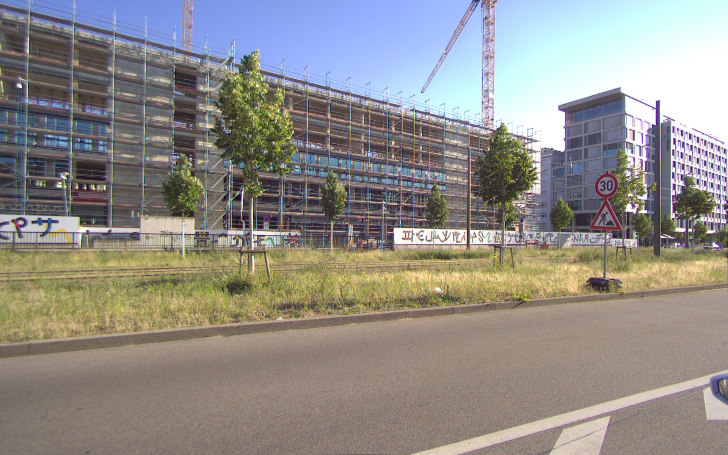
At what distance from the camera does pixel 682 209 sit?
2581cm

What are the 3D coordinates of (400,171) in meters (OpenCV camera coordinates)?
(4.98, -8.24, 54.71)

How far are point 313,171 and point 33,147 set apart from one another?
90.8ft

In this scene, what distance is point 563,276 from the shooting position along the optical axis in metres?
10.4

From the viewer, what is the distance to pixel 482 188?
1482 centimetres

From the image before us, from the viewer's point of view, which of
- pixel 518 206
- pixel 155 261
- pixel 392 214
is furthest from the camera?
pixel 518 206

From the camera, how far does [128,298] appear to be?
7.16 m

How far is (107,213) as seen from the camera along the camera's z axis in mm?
36918

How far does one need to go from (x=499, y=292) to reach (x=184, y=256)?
1654cm

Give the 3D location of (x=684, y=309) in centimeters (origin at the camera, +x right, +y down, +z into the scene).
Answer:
(638, 153, 750)

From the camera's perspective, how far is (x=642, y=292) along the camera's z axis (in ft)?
29.7

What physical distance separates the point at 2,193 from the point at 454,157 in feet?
185

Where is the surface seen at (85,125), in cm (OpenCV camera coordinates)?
(-2682, -959, 3556)

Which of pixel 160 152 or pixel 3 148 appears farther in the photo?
pixel 160 152

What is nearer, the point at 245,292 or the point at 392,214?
the point at 245,292

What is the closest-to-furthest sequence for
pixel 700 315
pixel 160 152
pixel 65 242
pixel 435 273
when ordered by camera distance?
1. pixel 700 315
2. pixel 435 273
3. pixel 65 242
4. pixel 160 152

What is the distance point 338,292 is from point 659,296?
7.70m

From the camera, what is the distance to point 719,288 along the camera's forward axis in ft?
34.3

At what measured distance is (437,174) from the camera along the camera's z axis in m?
60.2

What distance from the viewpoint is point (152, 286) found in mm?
9399

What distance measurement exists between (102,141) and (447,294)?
41718 millimetres

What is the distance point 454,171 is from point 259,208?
34.5m

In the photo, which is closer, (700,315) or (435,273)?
(700,315)
